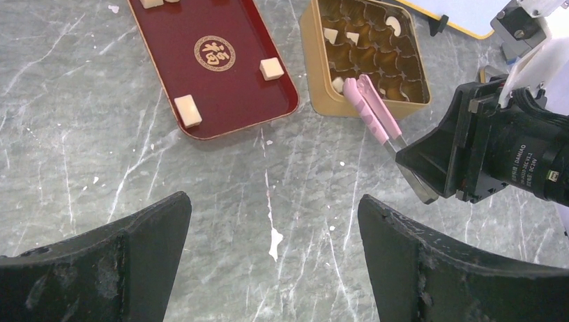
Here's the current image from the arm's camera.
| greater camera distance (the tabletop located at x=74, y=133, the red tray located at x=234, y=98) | the red tray |
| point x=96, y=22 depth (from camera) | 0.366 m |
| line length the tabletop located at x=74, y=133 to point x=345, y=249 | 0.352 m |
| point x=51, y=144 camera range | 0.313 m |
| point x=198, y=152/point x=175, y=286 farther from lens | point x=198, y=152 |
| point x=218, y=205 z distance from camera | 0.358 m |
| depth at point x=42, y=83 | 0.326 m |
